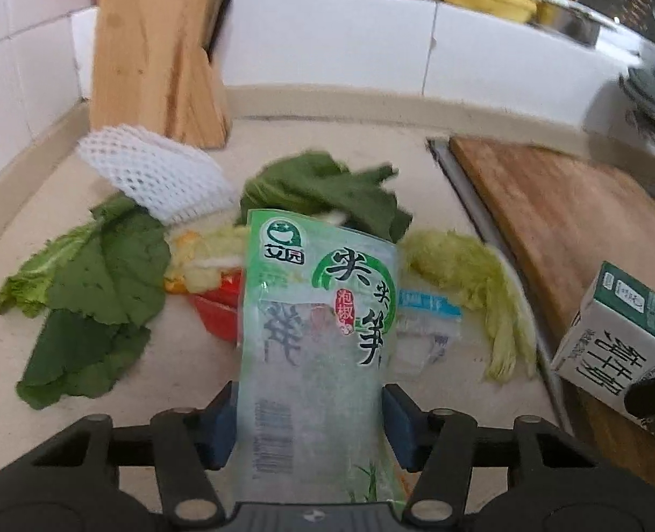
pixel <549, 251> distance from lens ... 27.2 centimetres
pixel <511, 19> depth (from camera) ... 40.4 centimetres
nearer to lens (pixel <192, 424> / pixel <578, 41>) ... pixel <192, 424>
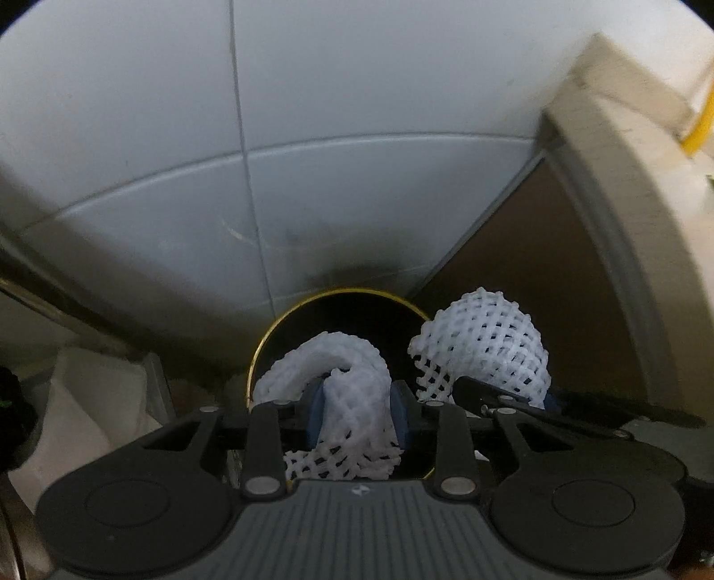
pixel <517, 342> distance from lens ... 16.7 centimetres
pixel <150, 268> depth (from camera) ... 23.2 centimetres
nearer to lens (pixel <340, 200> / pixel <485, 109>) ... pixel <485, 109>
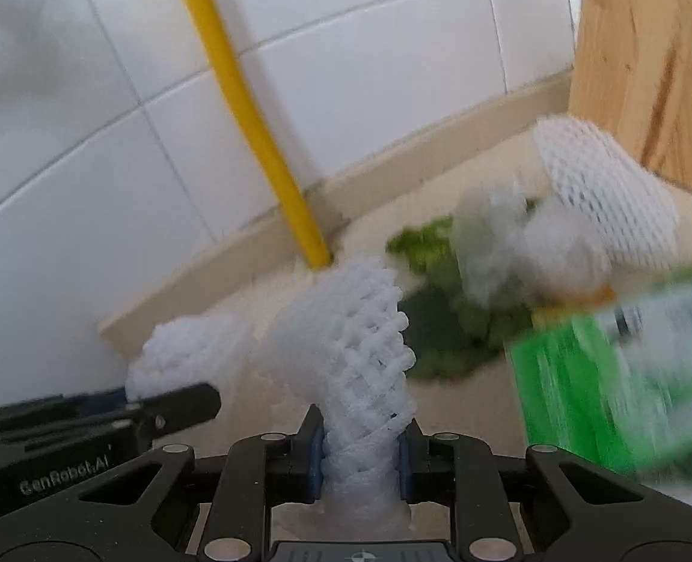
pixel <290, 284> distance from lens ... 33.0 centimetres
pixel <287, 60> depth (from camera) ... 29.4 centimetres
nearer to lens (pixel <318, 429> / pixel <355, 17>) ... pixel <318, 429>
